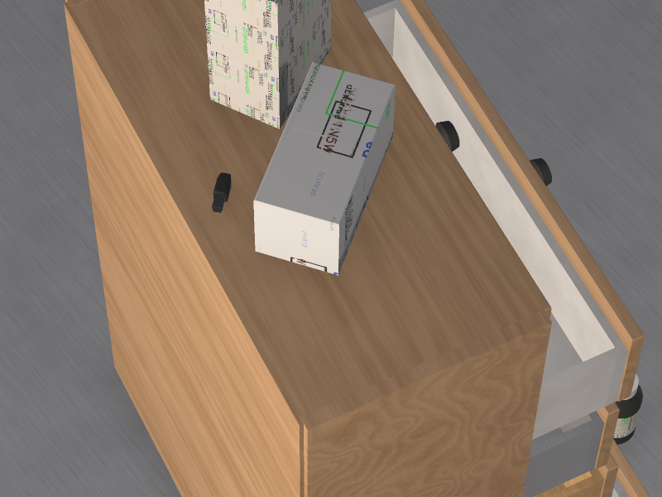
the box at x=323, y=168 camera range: 1.82 m
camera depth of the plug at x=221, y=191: 1.88 m
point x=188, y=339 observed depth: 2.07 m
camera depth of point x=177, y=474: 2.41 m
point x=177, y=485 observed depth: 2.43 m
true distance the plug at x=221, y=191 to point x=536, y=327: 0.27 m
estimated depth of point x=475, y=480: 2.01 m
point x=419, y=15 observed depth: 2.16 m
